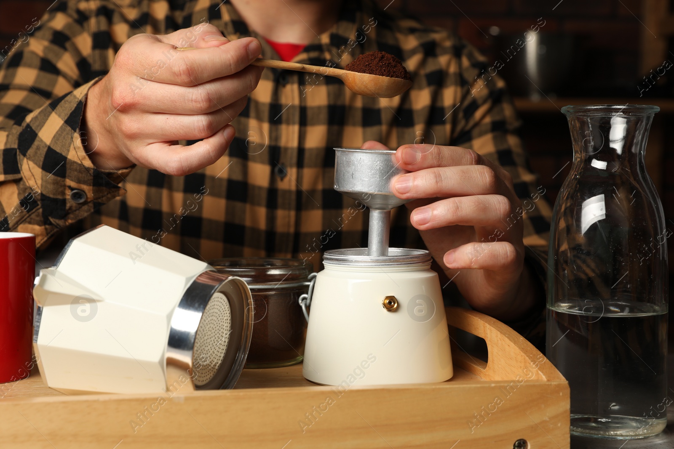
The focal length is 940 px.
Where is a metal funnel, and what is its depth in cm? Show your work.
Pixel: (369, 188)
Edges: (359, 149), (387, 254)
Span in pixels = √((387 - 359)² + (254 - 149)²) = 109 px
Physical span ≈ 7.6 cm
Depth = focal length × physical span / span in pixels = 940 × 7.6 / 109 = 65.5 cm
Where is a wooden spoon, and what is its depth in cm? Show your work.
Pixel: (346, 77)
Edges: (178, 49), (406, 89)
Span in pixels = √((406 - 178)² + (89 - 49)²) = 231 px
Physical span ≈ 17.5 cm
Depth = focal length × physical span / span in pixels = 940 × 17.5 / 231 = 71.2 cm
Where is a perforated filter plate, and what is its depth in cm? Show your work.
Pixel: (212, 338)
Edges: (201, 385), (222, 293)
Span in pixels = √((222 - 201)² + (385 - 293)²) = 94 px
Physical span ≈ 6.1 cm
Depth = focal length × physical span / span in pixels = 940 × 6.1 / 94 = 61.0 cm
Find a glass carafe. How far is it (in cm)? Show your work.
Pixel: (608, 277)
Edges: (606, 107), (614, 436)
Span in pixels = √((614 - 606)² + (436 - 107)²) = 329 px
Physical span ≈ 22.9 cm
Depth = focal length × physical span / span in pixels = 940 × 22.9 / 329 = 65.4 cm
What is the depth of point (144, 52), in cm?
68.5
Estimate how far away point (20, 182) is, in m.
0.825
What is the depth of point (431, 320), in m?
0.649
